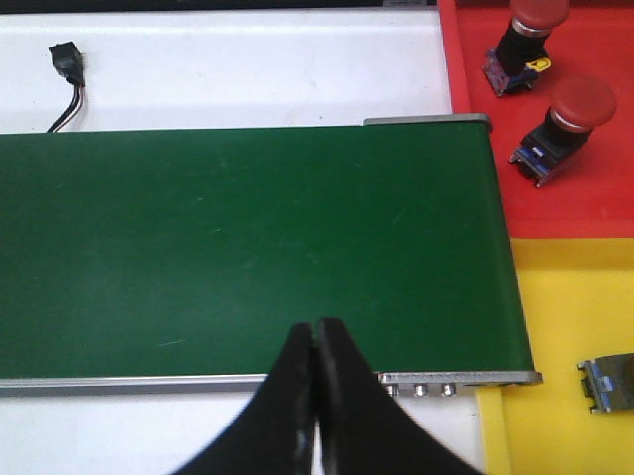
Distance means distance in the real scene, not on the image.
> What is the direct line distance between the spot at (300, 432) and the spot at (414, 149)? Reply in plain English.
It's about 9.7 inches.
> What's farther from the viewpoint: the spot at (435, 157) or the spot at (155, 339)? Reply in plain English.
The spot at (435, 157) is deeper.
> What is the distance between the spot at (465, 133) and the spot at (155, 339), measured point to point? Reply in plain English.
About 8.5 inches apart.
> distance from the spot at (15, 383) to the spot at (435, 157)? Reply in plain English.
Approximately 10.2 inches.
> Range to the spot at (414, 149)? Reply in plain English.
Roughly 11.7 inches.
